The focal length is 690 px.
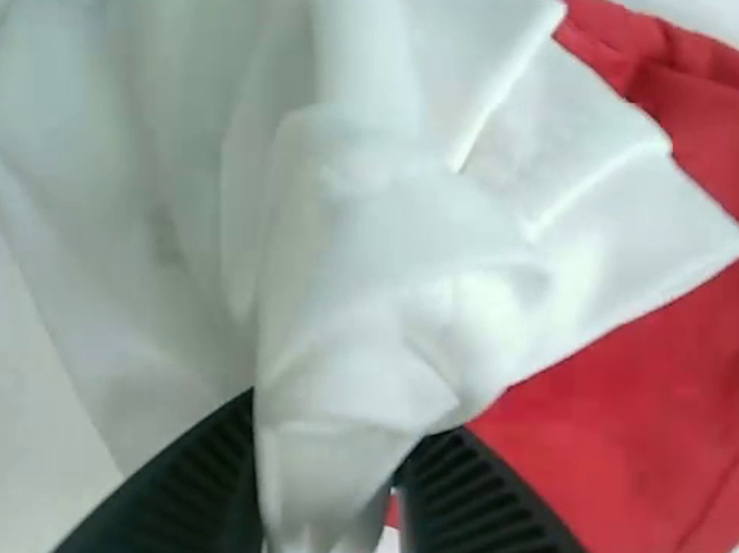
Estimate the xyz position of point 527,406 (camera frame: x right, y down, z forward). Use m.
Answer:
(0.046, 0.038, 0.200)

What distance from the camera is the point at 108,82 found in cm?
17.4

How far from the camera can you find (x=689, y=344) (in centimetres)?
20.0

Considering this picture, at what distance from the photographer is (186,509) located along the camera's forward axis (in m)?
0.094

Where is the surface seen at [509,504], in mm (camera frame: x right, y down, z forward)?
(20, 32, 97)

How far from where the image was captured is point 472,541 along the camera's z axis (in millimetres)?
92

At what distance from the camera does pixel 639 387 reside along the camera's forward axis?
0.204 meters

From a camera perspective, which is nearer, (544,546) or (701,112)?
(544,546)

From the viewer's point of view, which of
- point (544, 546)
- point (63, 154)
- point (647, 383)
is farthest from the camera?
point (647, 383)

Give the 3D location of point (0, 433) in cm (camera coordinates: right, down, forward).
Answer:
(-11.5, 4.9, 21.5)

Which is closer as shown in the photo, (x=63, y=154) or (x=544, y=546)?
(x=544, y=546)

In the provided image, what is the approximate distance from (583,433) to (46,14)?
0.610ft

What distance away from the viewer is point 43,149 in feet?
0.575

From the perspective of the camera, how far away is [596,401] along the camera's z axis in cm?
20.4

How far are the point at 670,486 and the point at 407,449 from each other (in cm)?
13.0

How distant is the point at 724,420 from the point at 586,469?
4.2 cm

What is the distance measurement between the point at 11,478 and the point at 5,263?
0.231 ft

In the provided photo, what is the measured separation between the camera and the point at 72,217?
0.177m

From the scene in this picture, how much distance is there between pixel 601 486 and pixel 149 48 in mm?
175

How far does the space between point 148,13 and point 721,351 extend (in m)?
0.179

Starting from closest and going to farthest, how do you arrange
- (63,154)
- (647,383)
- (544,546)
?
(544,546) < (63,154) < (647,383)

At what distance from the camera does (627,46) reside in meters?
0.188
